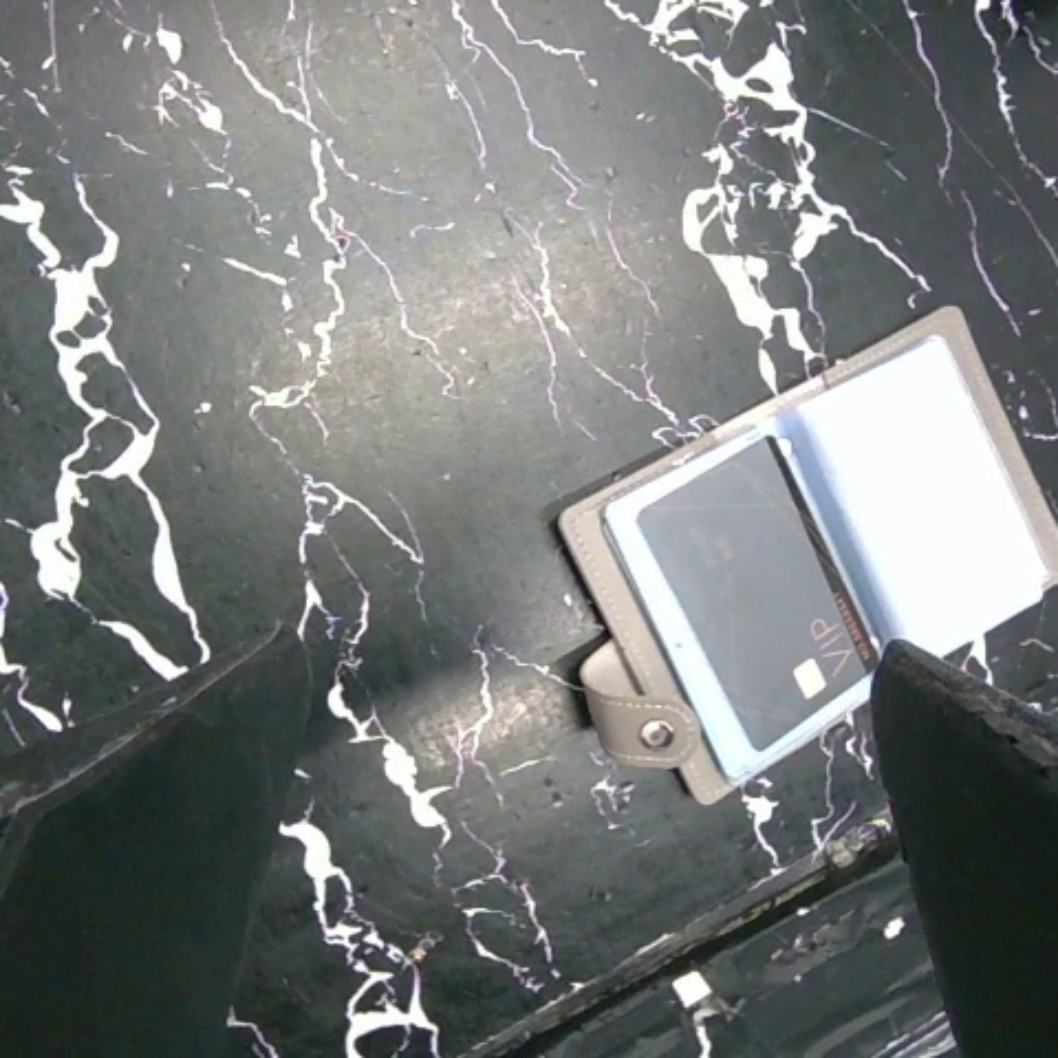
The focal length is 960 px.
For the black credit card to be centred across the width of the image, it must move to the left.
Looking at the image, the card holder @ (644, 717) is positioned relative to the black credit card in this vertical direction: down.
